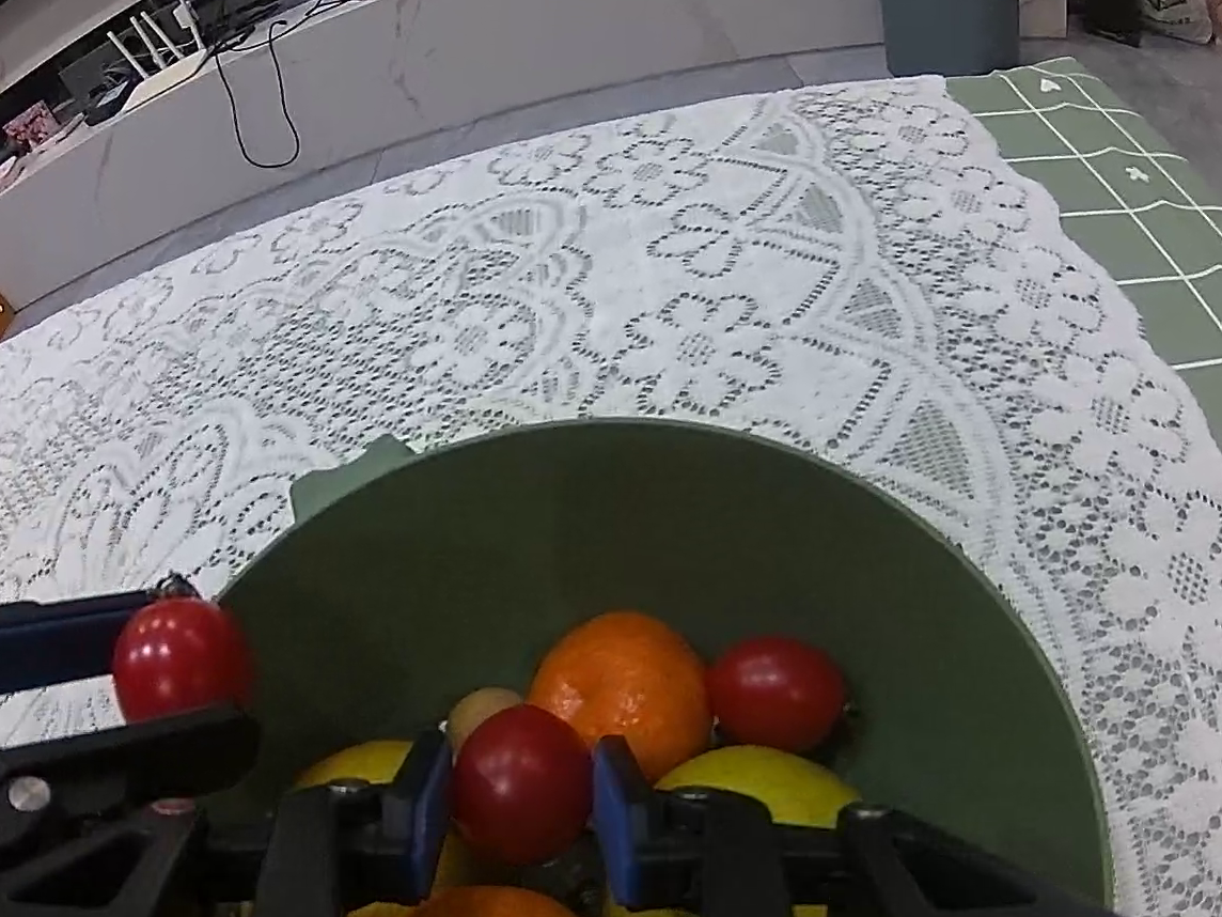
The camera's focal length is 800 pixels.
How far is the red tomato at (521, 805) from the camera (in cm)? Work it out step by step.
Actual span ~ 3.0 cm
Edge pixels: (521, 703), (521, 865)
Span in pixels = 865 - 703 = 162 px
Distance from the camera = focal length * actual span / span in pixels = 800 * 3.0 / 162 = 14.8 cm
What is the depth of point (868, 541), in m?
0.144
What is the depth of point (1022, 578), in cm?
20.0
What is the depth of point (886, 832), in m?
0.084
